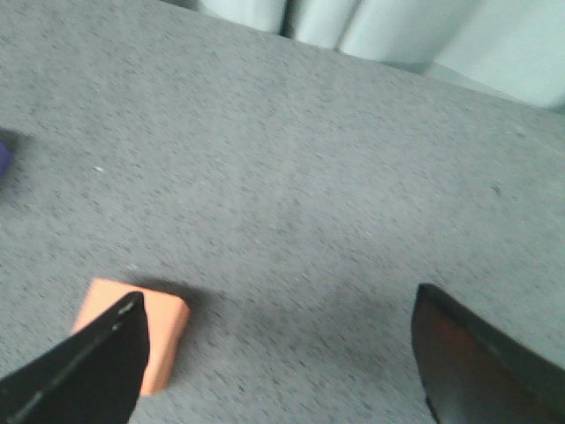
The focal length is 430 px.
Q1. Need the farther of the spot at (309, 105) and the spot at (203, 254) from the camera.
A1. The spot at (309, 105).

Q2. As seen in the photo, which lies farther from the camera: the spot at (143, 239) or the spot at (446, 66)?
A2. The spot at (446, 66).

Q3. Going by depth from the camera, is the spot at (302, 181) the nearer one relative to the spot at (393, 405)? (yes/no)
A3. No.

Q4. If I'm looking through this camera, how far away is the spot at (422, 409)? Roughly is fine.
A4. 34cm.

